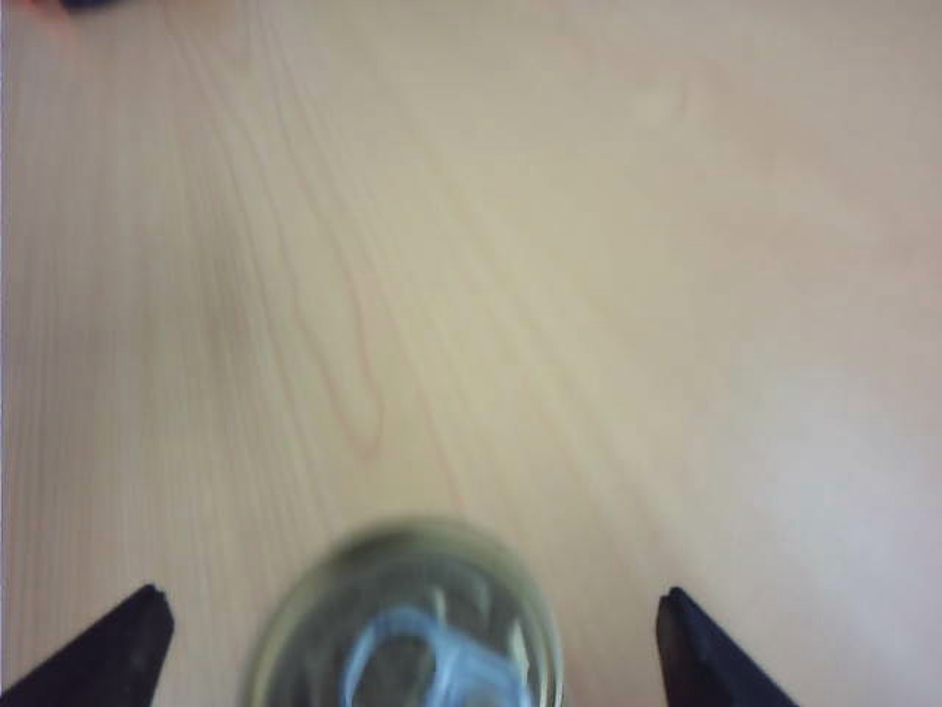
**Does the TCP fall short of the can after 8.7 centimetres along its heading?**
no

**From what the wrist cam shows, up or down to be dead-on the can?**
down

